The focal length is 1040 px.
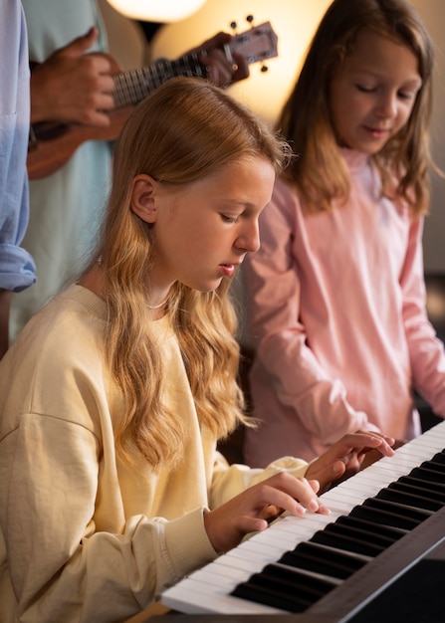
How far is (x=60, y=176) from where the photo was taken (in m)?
2.25

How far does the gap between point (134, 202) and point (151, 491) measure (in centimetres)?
39

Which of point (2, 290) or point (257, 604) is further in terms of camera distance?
point (2, 290)

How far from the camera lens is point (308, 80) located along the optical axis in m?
2.10

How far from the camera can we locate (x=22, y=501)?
4.02ft

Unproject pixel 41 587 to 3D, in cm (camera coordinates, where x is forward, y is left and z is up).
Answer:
(123, 22, -33)

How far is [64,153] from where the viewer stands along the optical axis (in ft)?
7.30

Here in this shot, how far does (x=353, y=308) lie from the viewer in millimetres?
2084

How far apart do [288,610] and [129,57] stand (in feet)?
9.67

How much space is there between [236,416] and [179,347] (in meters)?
0.18

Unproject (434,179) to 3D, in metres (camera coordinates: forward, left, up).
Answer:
(3.13, -0.64, 0.40)

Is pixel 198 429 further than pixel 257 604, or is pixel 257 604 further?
pixel 198 429

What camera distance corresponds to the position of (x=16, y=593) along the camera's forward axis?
1.26 m

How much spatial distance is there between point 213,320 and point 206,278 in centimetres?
22

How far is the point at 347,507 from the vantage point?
1226 millimetres

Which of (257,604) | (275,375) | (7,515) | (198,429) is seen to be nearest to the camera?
(257,604)

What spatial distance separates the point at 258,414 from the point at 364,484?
82 cm

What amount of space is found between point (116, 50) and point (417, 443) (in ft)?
8.08

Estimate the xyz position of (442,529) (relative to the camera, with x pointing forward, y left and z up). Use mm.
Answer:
(1153, -244, -243)

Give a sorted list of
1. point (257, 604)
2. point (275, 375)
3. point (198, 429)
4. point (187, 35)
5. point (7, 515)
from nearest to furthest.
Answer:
point (257, 604) → point (7, 515) → point (198, 429) → point (275, 375) → point (187, 35)

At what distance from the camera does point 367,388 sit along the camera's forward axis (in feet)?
6.87

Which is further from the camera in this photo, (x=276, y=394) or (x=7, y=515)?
(x=276, y=394)

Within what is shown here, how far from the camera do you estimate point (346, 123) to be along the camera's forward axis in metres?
2.04
